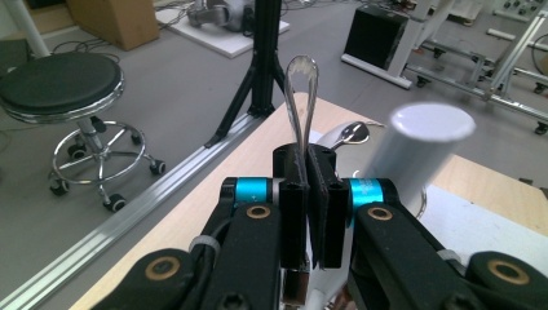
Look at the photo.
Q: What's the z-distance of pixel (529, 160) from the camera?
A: Relative to the camera, pixel (529, 160) sits at a depth of 146 cm.
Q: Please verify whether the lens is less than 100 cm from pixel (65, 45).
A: nope
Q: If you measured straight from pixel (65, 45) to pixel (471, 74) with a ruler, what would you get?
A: A string stretched from pixel (65, 45) to pixel (471, 74) would measure 283 cm.
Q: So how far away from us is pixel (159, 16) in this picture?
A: The depth of pixel (159, 16) is 214 cm.
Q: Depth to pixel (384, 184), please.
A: From the viewpoint of this photo, pixel (384, 184) is 8 cm away.
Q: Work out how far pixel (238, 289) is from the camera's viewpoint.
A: From the viewpoint of this photo, pixel (238, 289) is 5 cm away.
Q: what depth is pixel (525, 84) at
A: Pixel (525, 84) appears at a camera distance of 200 cm.
